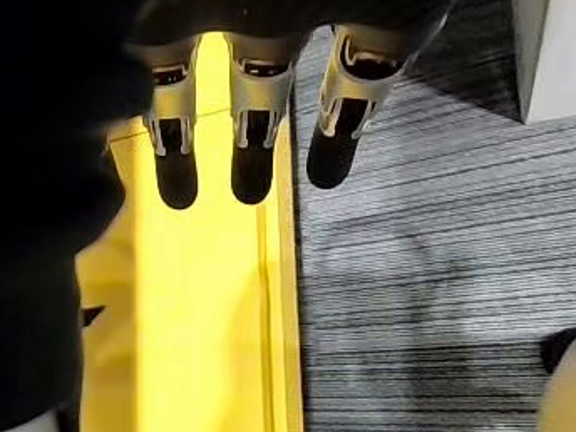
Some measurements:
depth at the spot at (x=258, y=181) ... 163 millimetres
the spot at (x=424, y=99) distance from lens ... 609 millimetres
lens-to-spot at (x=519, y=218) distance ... 552 millimetres
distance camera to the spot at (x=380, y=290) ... 585 millimetres
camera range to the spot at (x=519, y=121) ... 571 millimetres
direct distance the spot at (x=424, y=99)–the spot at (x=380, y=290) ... 218 millimetres
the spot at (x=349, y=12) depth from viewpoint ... 75 millimetres
